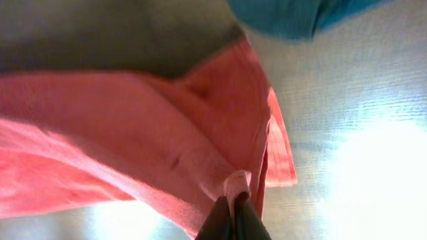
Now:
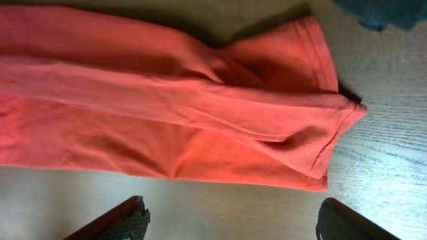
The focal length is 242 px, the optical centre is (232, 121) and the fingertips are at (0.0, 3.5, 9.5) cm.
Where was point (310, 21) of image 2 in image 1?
[242, 41]
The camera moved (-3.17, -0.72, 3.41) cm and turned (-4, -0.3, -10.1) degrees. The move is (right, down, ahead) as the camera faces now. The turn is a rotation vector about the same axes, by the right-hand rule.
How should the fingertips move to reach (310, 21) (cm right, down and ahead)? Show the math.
In image 1: (242, 41)
Lens distortion: small
With the camera's turn undone = (242, 41) rotated by (4, 0.3, 10.1) degrees = (259, 25)
Parallax in x = 259 - 310 = -51 px
Pixels from centre = 259 - 232 = 27 px
Depth = (focal length × move right - pixels from centre × move ahead) / parallax = (242 × (-3.17) - 27 × 3.41) / (-51) = (-767.14 - 92.07) / (-51) = -859.21 / (-51) = 16.8 cm
Right of the camera = (x - centre x) × depth / focal length = (310 - 232) × 16.8 / 242 = 5.4 cm
Down from the camera = (y - centre y) × depth / focal length = (21 - 121) × 16.8 / 242 = -6.9 cm
From the fingertips = (right, down, depth) - fingertips = (5.4, -6.9, 16.8) - (0.0, 3.5, 9.5) = (5.4, -10.4, 7.3) cm
Between the fingers? no
